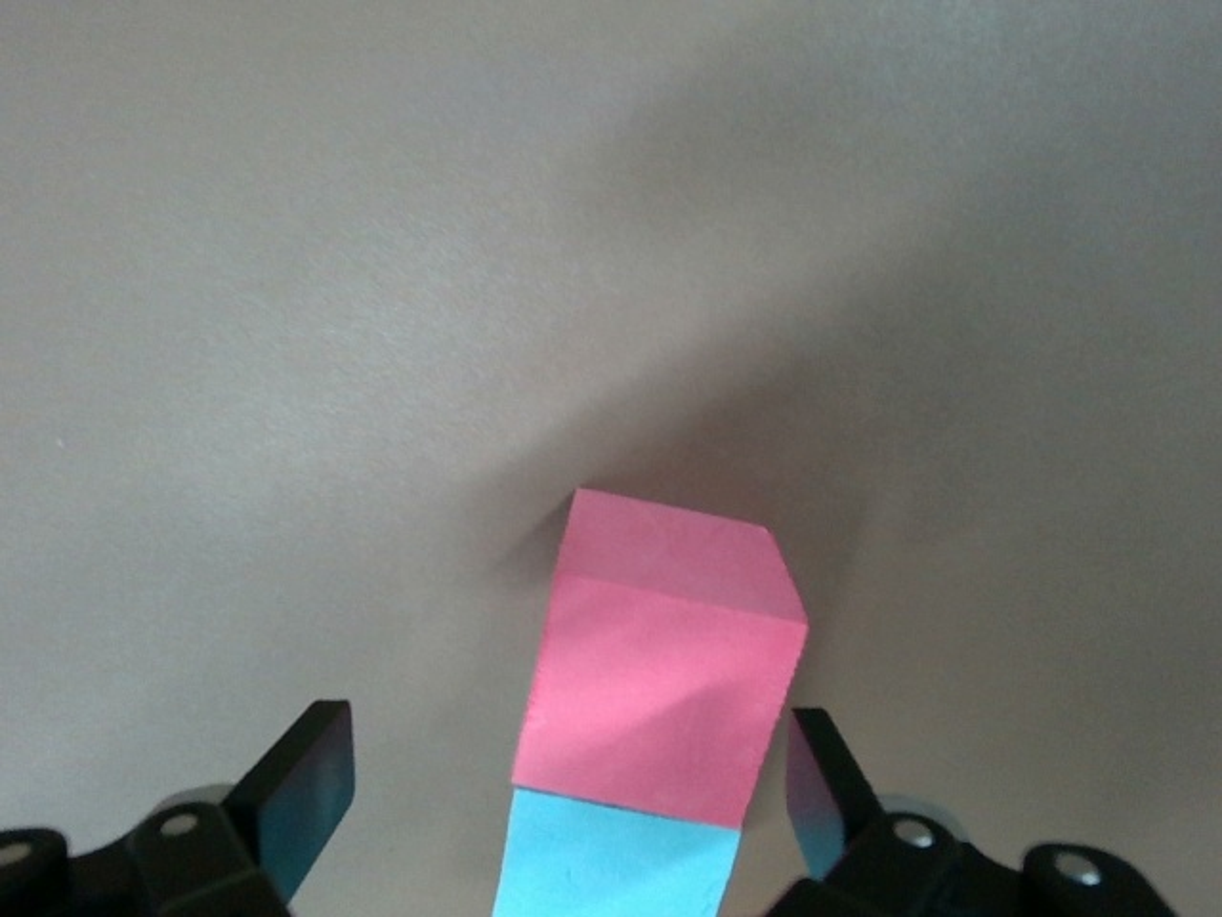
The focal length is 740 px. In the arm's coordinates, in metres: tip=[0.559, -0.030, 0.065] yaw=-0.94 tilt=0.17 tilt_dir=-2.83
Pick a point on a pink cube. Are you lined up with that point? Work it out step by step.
Pink cube: at (661, 661)
Going straight down, the gripper lands at: (577, 709)
Offset right in the picture ≈ 0.020 m
Offset up in the picture ≈ 0.014 m
Picture right, in the arm's axes = (cos(yaw), sin(yaw)) = (cos(-0.94), sin(-0.94)) = (0.590, -0.808)
Picture up, in the arm's axes = (-sin(yaw), cos(yaw)) = (0.808, 0.590)
Move = offset right × picture right + offset up × picture up = 0.020 × (0.590, -0.808) + 0.014 × (0.808, 0.590) = (0.023, -0.008) m
New position = tip + move = (0.559, -0.030) + (0.023, -0.008) = (0.582, -0.038) m
Distance to move = √(0.023² + (-0.008)²) = 0.024 m
Lined up (within 0.02 m)? 0.024 ≥ 0.02, so no
